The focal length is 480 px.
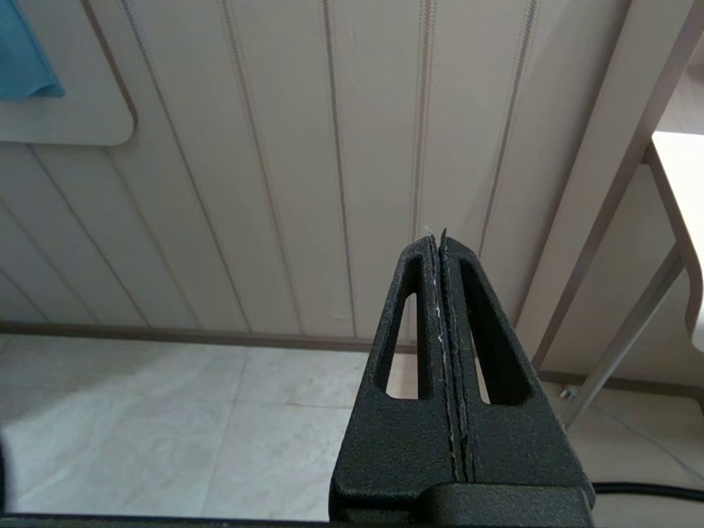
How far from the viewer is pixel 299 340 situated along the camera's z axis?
1106mm

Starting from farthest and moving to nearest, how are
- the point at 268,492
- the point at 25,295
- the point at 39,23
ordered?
the point at 25,295 > the point at 268,492 > the point at 39,23

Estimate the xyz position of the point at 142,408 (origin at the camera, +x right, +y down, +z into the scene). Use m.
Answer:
(-0.439, 0.305, 1.047)

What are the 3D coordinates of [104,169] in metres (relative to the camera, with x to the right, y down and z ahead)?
(-0.384, -0.148, 0.784)

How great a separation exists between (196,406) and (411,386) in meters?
0.461

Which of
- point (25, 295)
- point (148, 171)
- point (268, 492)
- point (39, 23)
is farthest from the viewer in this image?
point (25, 295)

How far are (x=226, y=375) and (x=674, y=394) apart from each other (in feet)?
3.243

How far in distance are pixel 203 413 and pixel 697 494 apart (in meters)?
0.998

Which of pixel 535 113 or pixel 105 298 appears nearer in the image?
pixel 535 113

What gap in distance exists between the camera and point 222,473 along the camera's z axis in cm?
95.3

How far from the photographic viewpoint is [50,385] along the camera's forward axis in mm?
1106

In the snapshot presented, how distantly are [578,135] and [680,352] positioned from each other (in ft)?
1.900

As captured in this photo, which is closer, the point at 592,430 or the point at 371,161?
the point at 371,161

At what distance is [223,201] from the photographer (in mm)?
811

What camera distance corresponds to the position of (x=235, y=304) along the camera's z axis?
1034 millimetres

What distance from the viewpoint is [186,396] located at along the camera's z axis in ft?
3.464

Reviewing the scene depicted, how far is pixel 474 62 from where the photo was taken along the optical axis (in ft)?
1.934

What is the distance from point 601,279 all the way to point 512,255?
0.521 ft

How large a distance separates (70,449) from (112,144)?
65.5cm

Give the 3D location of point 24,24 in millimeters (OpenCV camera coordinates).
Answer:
(-389, -286, 613)

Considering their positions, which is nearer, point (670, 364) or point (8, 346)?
point (670, 364)

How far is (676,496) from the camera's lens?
0.875m

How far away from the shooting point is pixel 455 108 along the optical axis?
64.1 cm
